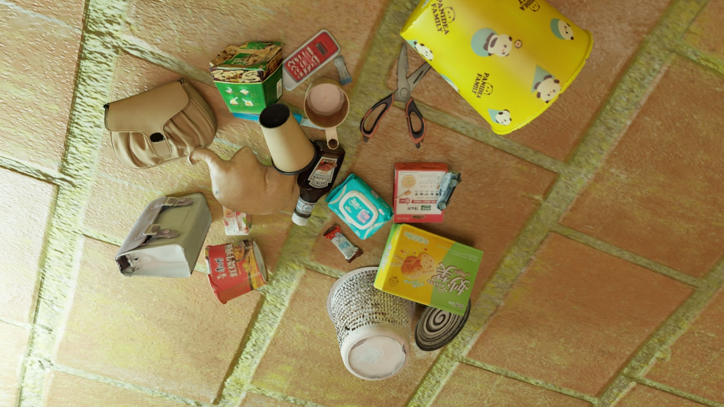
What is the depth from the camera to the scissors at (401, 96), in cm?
105.2
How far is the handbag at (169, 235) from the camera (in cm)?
107.5
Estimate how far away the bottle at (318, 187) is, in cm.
110.8
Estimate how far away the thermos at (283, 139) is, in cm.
99.0
